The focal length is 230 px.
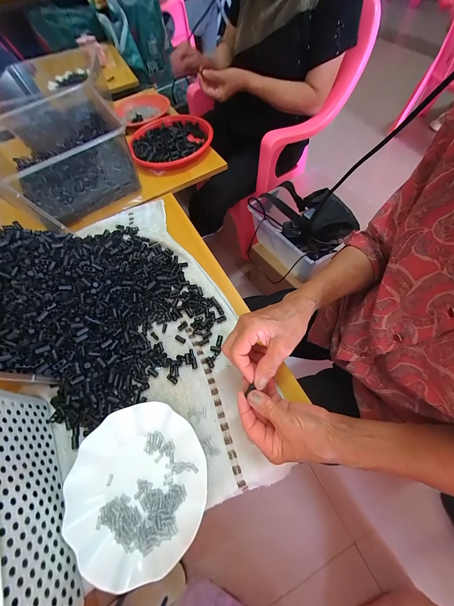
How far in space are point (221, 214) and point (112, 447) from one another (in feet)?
2.481

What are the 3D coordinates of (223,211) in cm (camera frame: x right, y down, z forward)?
(-1.4, -33.7, 83.4)

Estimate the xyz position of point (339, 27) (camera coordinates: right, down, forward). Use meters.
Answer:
(0.276, -0.672, 0.554)

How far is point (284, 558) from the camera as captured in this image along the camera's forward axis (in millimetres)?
615

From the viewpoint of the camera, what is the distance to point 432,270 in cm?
25.7

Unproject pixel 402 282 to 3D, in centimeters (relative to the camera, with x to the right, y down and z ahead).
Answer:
(22.6, -2.7, 29.3)

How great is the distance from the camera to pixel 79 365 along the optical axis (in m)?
0.346

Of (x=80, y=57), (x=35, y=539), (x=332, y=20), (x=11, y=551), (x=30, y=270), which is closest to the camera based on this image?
(x=11, y=551)

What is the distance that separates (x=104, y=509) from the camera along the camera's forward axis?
0.296 m

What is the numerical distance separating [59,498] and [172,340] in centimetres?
24.9

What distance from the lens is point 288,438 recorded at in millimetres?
259

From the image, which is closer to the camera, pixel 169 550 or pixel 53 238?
pixel 169 550

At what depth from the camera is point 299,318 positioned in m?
0.283

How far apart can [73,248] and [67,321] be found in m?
0.147

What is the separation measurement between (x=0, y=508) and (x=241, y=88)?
0.948 meters

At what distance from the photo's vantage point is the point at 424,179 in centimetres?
26.5

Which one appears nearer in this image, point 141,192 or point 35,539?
point 35,539

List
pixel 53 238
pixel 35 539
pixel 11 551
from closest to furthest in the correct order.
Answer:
pixel 11 551 < pixel 35 539 < pixel 53 238

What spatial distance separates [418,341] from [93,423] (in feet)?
1.521

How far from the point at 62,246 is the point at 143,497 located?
427 mm

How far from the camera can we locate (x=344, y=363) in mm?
376

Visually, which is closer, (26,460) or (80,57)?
(26,460)

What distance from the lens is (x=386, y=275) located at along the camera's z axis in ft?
1.017
